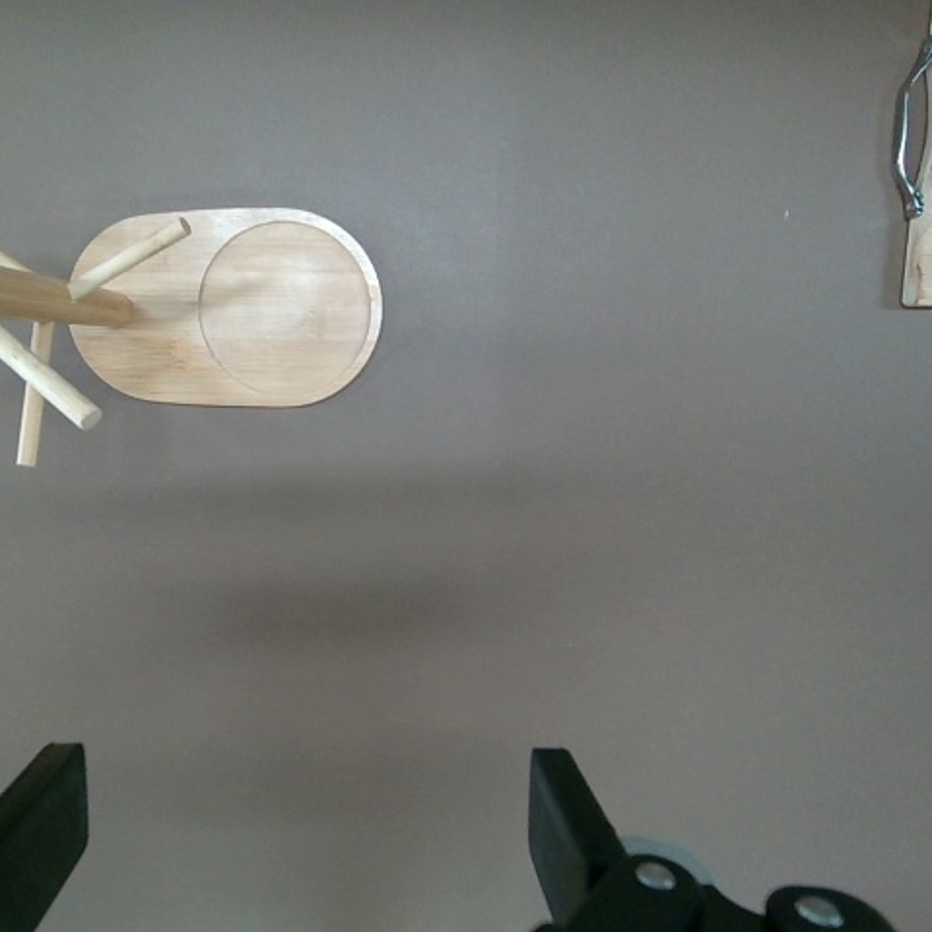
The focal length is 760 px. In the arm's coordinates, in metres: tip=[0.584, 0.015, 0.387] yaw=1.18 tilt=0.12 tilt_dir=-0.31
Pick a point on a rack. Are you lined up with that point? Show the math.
Rack: pixel (228, 313)
Where the gripper would land: (340, 450)
Gap right in the image ≈ -0.076 m
Gap up in the image ≈ 0.100 m
Image right, in the arm's axes = (cos(yaw), sin(yaw)) = (cos(1.18), sin(1.18)) = (0.381, 0.925)
Image up, in the arm's axes = (-sin(yaw), cos(yaw)) = (-0.925, 0.381)
Move = gap right × image right + gap up × image up = -0.076 × (0.381, 0.925) + 0.100 × (-0.925, 0.381) = (-0.121, -0.032) m
New position = tip + move = (0.584, 0.015) + (-0.121, -0.032) = (0.463, -0.017) m
Length of the move = √((-0.121)² + (-0.032)²) = 0.125 m
Lined up (within 0.02 m)? 0.125 ≥ 0.02, so no
